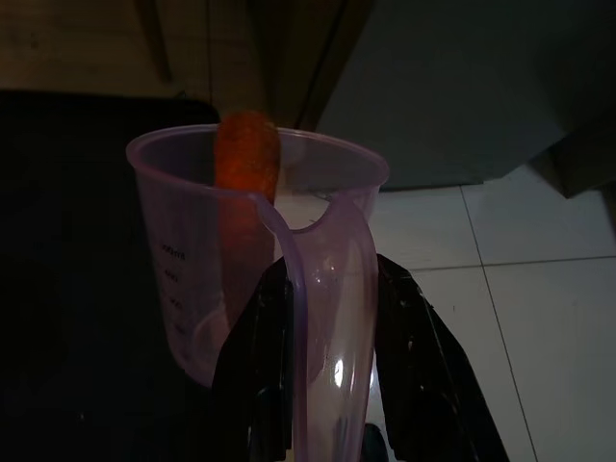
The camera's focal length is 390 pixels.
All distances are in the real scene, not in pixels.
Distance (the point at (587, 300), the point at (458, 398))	105.0 centimetres
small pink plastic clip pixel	not in the image
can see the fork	N
